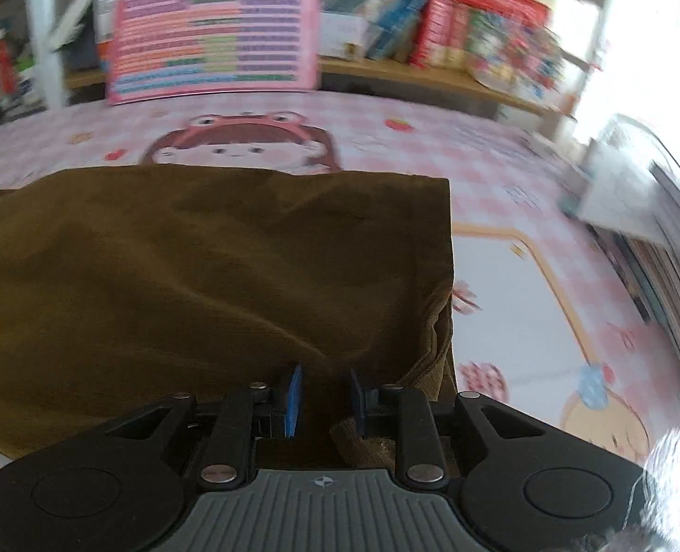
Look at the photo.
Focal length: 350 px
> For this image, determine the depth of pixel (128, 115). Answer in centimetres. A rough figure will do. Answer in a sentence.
Seen from the camera, pixel (128, 115) lies at a depth of 37 cm.
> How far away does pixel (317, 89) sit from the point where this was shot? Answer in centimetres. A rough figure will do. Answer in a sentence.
The distance from the camera to pixel (317, 89) comes out to 47 cm.
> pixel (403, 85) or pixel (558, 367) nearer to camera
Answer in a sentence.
For pixel (403, 85) versus pixel (558, 367), closer to the camera is pixel (558, 367).
